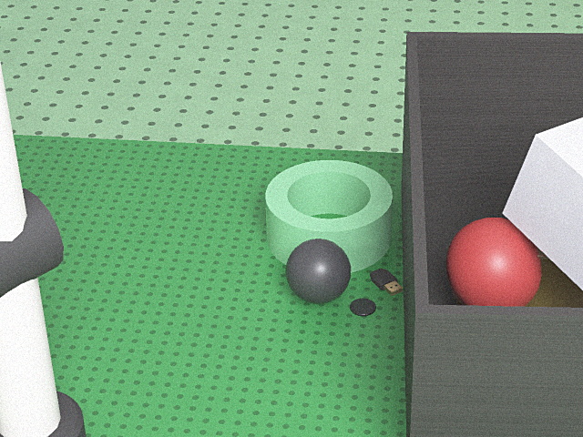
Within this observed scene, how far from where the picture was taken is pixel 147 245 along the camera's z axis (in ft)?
4.07

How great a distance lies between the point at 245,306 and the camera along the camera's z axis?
116.4 centimetres

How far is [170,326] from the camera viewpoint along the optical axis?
1.14 meters

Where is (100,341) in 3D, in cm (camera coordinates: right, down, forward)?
(-16.1, 10.4, 112.9)

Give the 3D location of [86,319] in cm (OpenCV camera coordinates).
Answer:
(-17.7, 8.7, 115.4)

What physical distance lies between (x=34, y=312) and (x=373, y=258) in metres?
0.38

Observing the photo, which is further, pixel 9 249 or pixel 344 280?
pixel 344 280

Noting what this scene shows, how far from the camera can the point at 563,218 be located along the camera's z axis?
1031 millimetres

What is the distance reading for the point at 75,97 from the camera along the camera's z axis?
9.808ft

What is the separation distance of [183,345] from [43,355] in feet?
0.63

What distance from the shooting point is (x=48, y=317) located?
1157 millimetres

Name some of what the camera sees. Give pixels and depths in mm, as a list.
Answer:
- plug [385,281]: 1176 mm

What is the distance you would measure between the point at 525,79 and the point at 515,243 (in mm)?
209

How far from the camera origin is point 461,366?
35.86 inches

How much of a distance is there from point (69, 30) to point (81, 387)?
2.28 m

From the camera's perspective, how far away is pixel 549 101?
4.050 feet

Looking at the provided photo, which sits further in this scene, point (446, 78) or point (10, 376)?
point (446, 78)

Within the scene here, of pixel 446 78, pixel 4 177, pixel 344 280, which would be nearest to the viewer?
pixel 4 177
